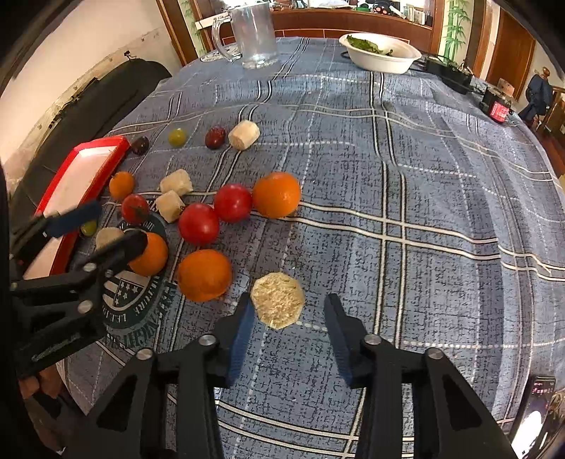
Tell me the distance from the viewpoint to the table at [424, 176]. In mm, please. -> 166 millimetres or so.
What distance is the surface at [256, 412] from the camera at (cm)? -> Roughly 10.6 centimetres.
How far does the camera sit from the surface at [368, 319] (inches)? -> I'd say 5.0 inches.
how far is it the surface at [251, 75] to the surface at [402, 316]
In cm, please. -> They're about 42.0 centimetres apart.
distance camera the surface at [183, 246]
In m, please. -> I'd estimate 0.164 metres.
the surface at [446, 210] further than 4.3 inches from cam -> Yes.
